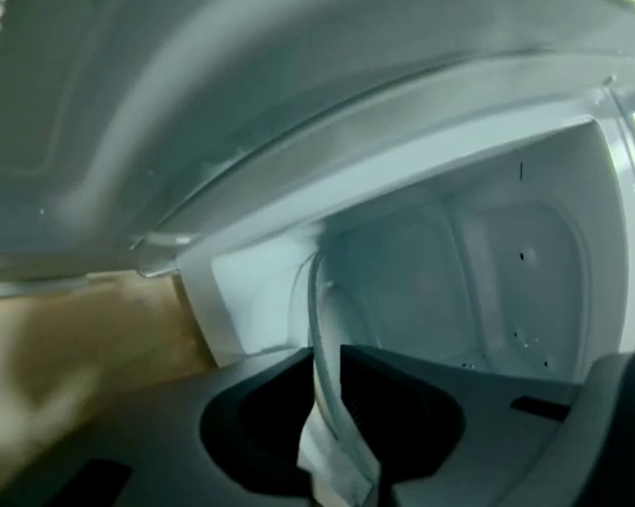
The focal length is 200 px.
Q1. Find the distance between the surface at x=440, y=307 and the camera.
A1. Approximately 24.8 cm.

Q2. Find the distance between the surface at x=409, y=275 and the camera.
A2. Approximately 26.2 cm.

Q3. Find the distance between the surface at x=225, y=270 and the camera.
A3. Approximately 8.5 cm.

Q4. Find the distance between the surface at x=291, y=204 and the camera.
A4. Approximately 6.3 cm.

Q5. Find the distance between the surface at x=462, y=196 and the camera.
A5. Approximately 20.1 cm.

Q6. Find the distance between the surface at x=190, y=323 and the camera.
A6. Approximately 10.4 cm.

